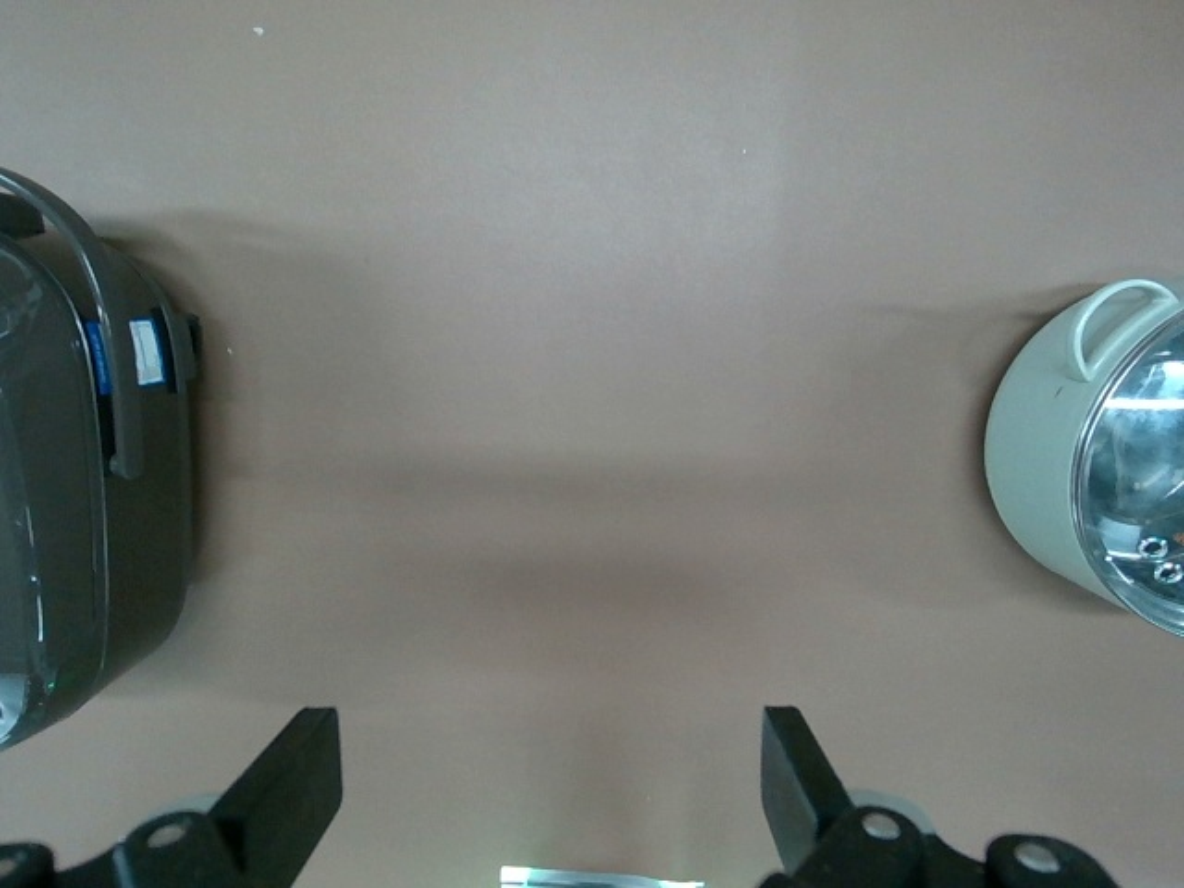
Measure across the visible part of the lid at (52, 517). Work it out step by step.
Real size ≈ 27.9 cm
Edges: (52, 280), (52, 720)
Size in pixels = 720 - 280 = 440 px
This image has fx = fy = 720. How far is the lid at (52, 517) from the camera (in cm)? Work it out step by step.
Depth = focal length × real size / size in pixels = 720 × 27.9 / 440 = 45.7 cm
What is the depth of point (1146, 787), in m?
0.635
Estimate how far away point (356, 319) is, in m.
0.570
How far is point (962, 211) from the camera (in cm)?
54.8
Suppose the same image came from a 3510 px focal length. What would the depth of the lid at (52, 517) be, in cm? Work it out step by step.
Depth = focal length × real size / size in pixels = 3510 × 27.9 / 440 = 222.6 cm
